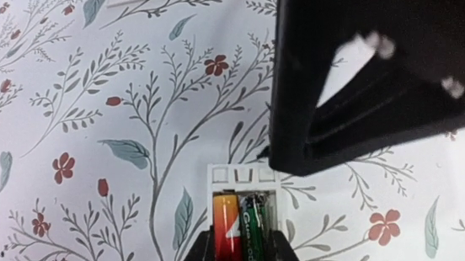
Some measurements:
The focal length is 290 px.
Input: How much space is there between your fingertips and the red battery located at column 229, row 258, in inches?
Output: That's about 0.3 in.
